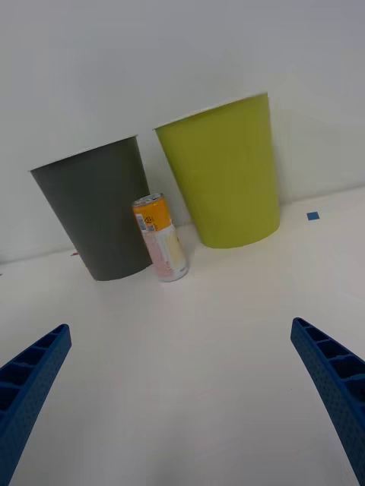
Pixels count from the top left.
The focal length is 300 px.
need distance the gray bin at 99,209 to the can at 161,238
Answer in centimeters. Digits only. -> 12.2
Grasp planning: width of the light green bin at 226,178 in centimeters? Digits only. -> 16.5
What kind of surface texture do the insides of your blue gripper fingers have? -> Ribbed, with gaps between the ribs
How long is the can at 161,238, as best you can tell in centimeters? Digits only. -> 13.9
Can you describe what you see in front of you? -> A dark grey bin and a yellow-green bin stand on a white surface against a white wall, with an orange, pink and pale-coloured can between them and my blue gripper fingers at the sides.
